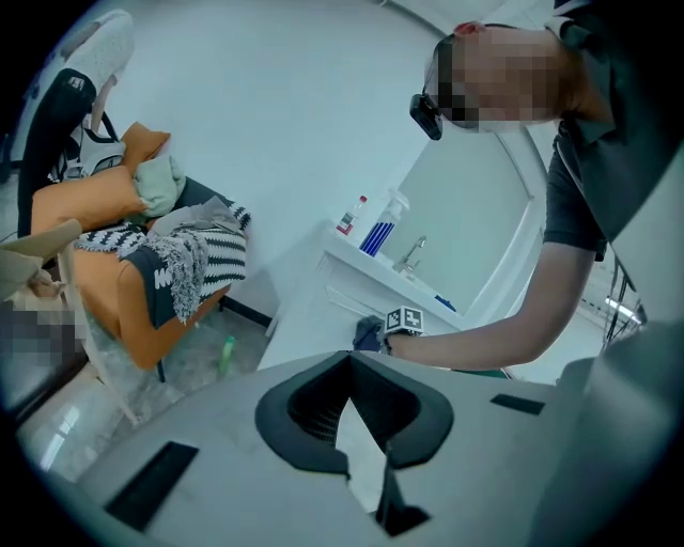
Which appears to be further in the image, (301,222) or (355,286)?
(301,222)

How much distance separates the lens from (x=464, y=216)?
1.146 metres

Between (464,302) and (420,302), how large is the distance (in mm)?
1468

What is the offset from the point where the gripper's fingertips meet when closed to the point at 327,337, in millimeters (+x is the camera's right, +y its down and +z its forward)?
(-68, 167, 421)

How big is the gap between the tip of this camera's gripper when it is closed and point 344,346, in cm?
50.2

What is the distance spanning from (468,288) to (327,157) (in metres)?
1.741

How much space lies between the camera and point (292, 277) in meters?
0.934

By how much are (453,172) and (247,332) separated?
1870 mm

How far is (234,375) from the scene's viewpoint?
0.609 m

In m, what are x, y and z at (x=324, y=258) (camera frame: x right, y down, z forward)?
(-0.055, -0.041, 0.427)

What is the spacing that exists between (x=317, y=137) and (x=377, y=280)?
80.2 cm

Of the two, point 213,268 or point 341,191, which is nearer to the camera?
point 213,268

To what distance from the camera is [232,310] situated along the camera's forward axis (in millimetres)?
931

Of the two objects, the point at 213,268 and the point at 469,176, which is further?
the point at 469,176

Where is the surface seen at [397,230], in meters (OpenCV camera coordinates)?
(0.374, -0.310, 1.107)

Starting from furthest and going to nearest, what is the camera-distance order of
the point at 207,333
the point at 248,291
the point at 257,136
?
the point at 248,291 > the point at 207,333 > the point at 257,136

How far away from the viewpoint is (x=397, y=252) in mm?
1168

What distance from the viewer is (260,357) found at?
31.22 inches

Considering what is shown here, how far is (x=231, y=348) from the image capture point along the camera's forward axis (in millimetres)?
568

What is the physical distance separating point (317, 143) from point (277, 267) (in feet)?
2.354

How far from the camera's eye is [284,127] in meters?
0.638

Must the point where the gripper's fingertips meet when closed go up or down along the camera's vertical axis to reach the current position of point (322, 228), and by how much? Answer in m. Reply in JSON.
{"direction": "up", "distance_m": 0.302}

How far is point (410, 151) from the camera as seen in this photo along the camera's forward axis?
0.775 m

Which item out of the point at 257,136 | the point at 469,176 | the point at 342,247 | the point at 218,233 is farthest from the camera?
the point at 469,176

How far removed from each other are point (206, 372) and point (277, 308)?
1.795 ft

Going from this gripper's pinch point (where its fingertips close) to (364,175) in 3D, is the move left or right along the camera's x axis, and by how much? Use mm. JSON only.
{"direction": "right", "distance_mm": 101}

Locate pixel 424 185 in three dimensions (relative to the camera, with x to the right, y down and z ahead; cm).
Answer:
(57.8, -63.9, 101.5)
